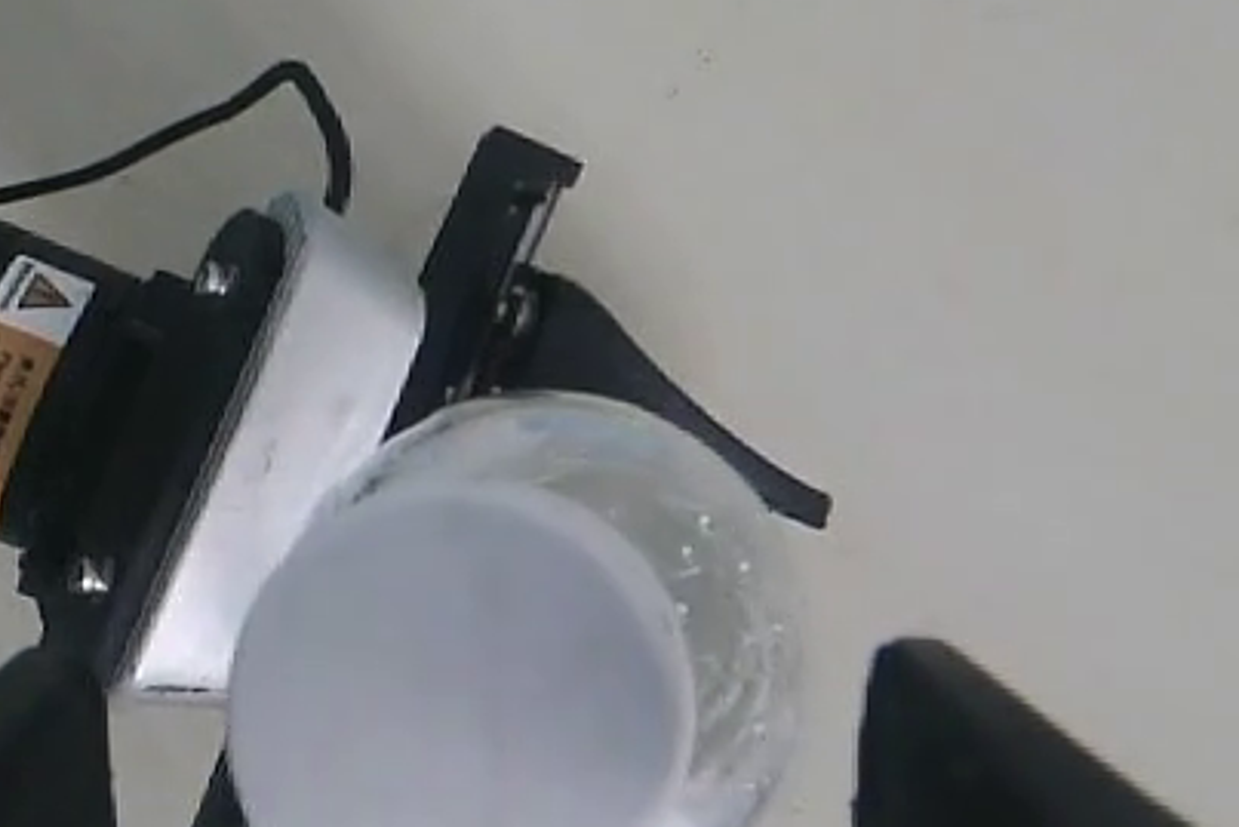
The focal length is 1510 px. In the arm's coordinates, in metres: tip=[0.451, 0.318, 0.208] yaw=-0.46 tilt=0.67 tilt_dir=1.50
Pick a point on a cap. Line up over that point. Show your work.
Cap: pixel (462, 720)
Where the gripper would land: (493, 765)
Gap right in the image: about -0.001 m
Gap up in the image: about 0.004 m
Image right, in the arm's axes = (cos(yaw), sin(yaw)) = (cos(-0.46), sin(-0.46)) = (0.896, -0.444)
Image up, in the arm's axes = (-sin(yaw), cos(yaw)) = (0.444, 0.896)
Move = gap right * image right + gap up * image up = -0.001 * (0.896, -0.444) + 0.004 * (0.444, 0.896) = (0.001, 0.004) m
New position = tip + move = (0.451, 0.318) + (0.001, 0.004) = (0.452, 0.322) m
Distance to move = sqrt(0.001^2 + 0.004^2) = 0.004 m
Lined up before moving (within 0.02 m)? 0.004 < 0.02, so yes
